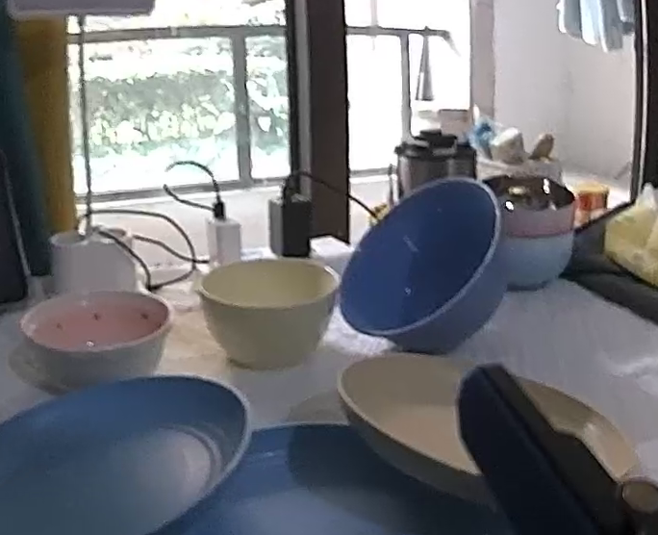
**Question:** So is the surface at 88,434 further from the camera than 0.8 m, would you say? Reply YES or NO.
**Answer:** NO.

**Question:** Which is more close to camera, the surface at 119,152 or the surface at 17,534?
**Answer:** The surface at 17,534.

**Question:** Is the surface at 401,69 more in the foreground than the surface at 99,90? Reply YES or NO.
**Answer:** NO.

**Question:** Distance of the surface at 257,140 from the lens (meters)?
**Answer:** 2.28 m.

